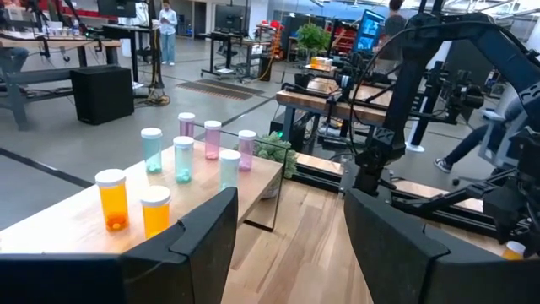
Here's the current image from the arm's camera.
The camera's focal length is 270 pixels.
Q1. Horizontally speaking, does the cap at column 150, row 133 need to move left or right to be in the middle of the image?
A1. right

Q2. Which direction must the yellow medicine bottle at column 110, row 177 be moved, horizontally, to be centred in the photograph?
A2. right

